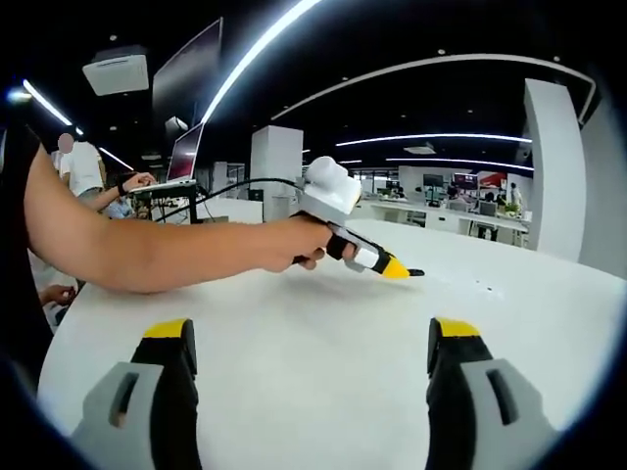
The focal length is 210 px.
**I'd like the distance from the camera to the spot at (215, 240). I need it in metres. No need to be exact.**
0.22 m

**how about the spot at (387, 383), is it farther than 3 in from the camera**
yes

